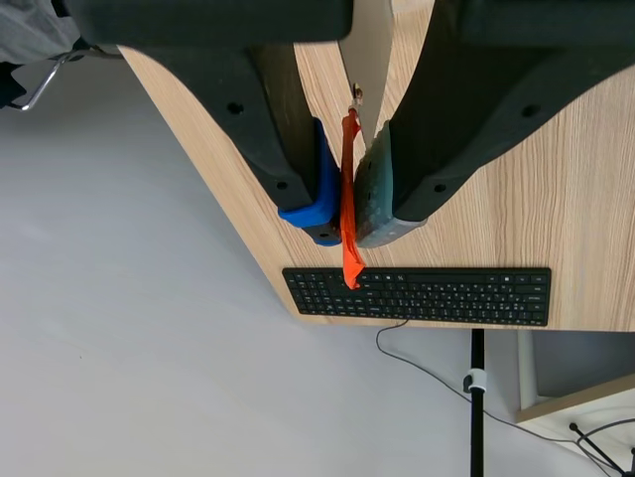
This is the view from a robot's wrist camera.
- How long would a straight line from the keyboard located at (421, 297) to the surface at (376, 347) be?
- Taking depth into account, the keyboard located at (421, 297) and the surface at (376, 347) are 251mm apart.
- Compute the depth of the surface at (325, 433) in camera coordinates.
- The depth of the surface at (325, 433) is 683mm.
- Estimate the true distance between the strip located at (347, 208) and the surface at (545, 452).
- The strip located at (347, 208) and the surface at (545, 452) are 963mm apart.
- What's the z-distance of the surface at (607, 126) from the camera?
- The surface at (607, 126) has a depth from the camera of 375mm.
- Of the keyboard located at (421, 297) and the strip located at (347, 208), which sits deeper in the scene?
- Between the keyboard located at (421, 297) and the strip located at (347, 208), the more distant from the lens is the keyboard.
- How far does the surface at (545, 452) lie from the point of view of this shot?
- The depth at the surface at (545, 452) is 812mm.
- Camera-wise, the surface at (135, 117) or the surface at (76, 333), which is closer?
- Between the surface at (135, 117) and the surface at (76, 333), the one more in the foreground is the surface at (76, 333).
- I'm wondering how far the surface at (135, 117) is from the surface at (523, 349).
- The surface at (135, 117) lies at a distance from the surface at (523, 349) of about 1104mm.
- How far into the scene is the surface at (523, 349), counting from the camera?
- In this image, the depth of the surface at (523, 349) is roughly 939mm.
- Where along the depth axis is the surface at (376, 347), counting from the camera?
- By my estimate, the surface at (376, 347) is 817mm from the camera.
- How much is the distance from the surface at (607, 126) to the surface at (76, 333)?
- The straight-line distance between the surface at (607, 126) and the surface at (76, 333) is 773mm.
